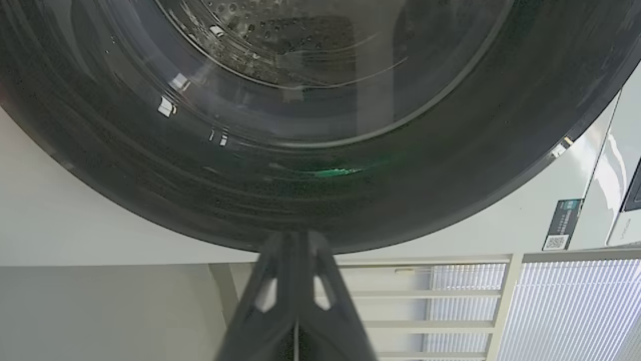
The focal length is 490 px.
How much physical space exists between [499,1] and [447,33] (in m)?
0.04

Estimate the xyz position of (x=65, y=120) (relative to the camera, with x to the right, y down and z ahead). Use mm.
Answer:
(-202, -47, 376)

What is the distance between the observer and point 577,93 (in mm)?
353

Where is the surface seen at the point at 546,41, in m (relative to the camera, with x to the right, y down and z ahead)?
(0.158, -0.097, 0.344)

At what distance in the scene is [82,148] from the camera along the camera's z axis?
0.39 m

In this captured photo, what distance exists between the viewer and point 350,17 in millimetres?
397

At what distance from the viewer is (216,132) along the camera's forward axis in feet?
1.34

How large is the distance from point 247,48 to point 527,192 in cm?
28.4

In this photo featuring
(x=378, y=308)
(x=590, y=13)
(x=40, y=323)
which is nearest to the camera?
(x=590, y=13)

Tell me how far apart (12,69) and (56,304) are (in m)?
0.54

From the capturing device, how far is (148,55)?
1.271 feet

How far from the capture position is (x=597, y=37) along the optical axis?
331mm

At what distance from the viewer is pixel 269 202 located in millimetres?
424

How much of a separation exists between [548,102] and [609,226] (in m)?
0.20

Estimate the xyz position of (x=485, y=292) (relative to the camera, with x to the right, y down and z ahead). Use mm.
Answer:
(540, 365, 1644)

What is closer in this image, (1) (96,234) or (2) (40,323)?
(1) (96,234)

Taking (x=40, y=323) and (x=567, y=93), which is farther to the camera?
(x=40, y=323)

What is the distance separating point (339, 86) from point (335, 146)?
5.2cm

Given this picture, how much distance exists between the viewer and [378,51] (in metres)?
0.41

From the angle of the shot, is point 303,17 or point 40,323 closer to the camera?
point 303,17

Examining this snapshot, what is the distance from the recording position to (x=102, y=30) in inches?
14.47

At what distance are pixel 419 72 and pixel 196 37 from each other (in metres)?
0.19

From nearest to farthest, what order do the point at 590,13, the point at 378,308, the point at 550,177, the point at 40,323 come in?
the point at 590,13
the point at 550,177
the point at 40,323
the point at 378,308
